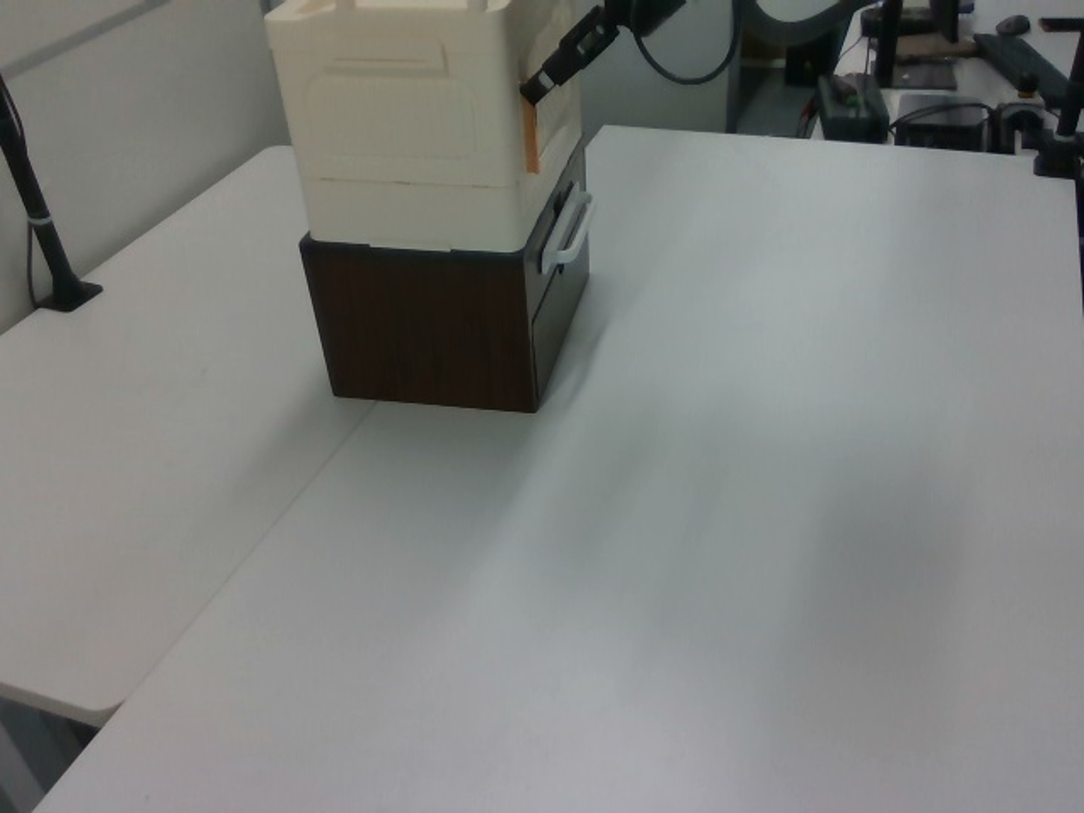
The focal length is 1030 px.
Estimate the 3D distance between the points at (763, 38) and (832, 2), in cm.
6.4
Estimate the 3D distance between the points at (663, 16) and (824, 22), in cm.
18.6
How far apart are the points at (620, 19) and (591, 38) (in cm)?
3.1
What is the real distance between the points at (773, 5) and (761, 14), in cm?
1.3
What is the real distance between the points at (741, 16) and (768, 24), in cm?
3.2
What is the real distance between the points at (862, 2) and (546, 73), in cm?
32.3
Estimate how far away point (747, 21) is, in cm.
83.8
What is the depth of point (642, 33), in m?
0.962
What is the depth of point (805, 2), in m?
0.799
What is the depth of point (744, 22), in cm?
84.7
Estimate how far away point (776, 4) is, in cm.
80.6
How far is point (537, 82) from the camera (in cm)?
101.8
